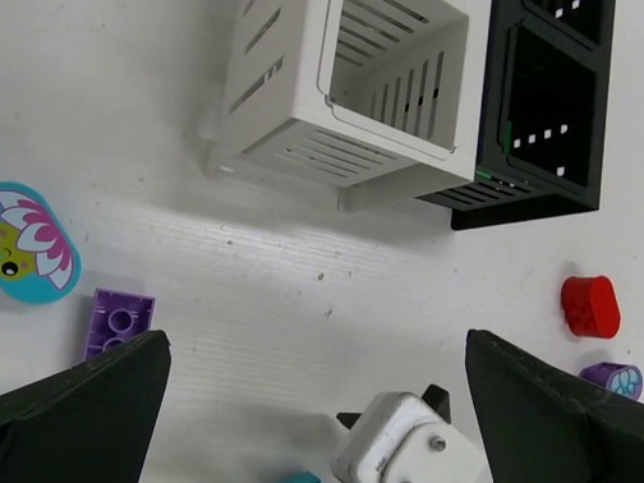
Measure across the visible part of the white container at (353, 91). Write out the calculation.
Real span ≈ 14.6 cm
Edges: (229, 72), (481, 97)
Span in pixels = √((481 − 229)² + (97 − 72)²) = 253 px
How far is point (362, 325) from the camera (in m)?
0.378
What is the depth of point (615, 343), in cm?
53.7
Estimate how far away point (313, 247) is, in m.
0.358
